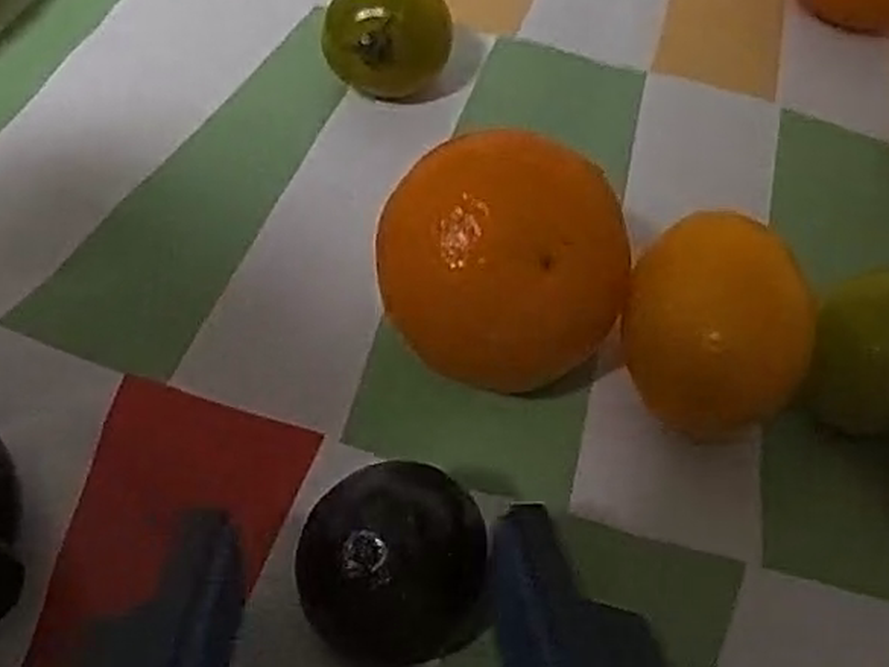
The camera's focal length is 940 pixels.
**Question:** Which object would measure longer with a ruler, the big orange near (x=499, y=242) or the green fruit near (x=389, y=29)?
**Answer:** the big orange

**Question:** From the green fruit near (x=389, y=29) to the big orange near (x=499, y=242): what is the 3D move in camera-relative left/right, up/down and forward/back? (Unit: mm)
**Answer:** 14 mm to the right, 47 mm down, 56 mm back

